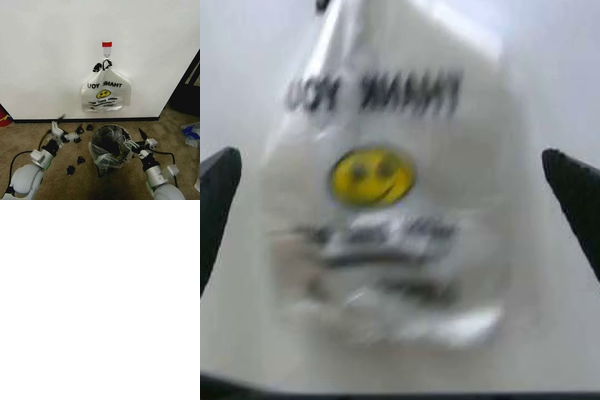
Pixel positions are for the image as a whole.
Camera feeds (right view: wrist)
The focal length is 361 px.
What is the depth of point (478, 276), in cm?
46.3
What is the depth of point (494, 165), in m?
0.421
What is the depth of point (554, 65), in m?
0.401
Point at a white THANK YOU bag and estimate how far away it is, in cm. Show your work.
Location: (378, 183)
Edge pixels: (280, 122), (505, 122)
Apparent size = 505 − 280 = 225 px
Actual size ≈ 28.1 cm
Depth = focal length × actual size / apparent size = 361 × 28.1 / 225 = 45.1 cm
